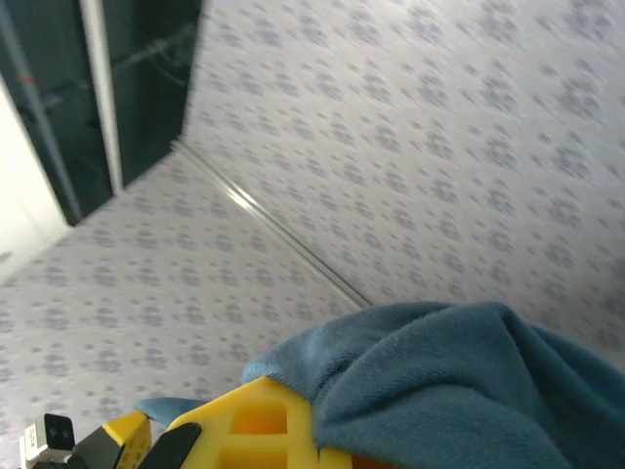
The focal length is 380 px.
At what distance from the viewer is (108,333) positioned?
755 mm

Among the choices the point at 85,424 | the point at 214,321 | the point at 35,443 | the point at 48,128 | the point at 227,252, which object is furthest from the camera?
the point at 48,128

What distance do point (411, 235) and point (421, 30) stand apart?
379mm

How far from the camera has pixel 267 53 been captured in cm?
64.2

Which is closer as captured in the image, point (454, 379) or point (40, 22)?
point (454, 379)

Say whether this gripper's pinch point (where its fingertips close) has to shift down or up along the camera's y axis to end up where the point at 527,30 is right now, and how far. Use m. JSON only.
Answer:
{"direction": "up", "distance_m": 0.264}

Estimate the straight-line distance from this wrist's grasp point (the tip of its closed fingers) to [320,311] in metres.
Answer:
0.88

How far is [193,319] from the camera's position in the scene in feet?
2.72

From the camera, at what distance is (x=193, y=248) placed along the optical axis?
88.9cm

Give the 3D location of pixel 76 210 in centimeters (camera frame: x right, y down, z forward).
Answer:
(-191.9, -19.8, 306.0)

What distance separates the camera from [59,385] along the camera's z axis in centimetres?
69.1

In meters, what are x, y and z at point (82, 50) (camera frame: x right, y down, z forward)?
(-1.329, -1.061, 2.167)

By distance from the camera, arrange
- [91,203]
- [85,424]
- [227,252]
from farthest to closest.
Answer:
[91,203]
[227,252]
[85,424]

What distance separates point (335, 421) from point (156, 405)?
435 millimetres

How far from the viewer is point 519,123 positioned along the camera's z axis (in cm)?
49.5

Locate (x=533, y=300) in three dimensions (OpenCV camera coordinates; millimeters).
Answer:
(401, 119, 690)

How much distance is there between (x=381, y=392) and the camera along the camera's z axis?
0.235 feet

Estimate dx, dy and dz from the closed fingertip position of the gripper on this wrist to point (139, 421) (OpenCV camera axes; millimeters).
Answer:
(-185, 161, 304)

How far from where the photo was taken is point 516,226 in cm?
60.5

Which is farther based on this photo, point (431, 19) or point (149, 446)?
point (431, 19)

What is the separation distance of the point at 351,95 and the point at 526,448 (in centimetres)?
60.9

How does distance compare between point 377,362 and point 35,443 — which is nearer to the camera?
point 377,362

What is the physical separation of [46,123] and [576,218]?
269.8 cm

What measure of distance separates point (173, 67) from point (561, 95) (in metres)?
3.12

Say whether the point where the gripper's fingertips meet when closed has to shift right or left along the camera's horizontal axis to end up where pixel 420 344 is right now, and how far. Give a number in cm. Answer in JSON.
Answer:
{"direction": "right", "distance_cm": 2.0}

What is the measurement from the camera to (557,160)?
19.66 inches

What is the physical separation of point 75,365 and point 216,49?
64.8 centimetres
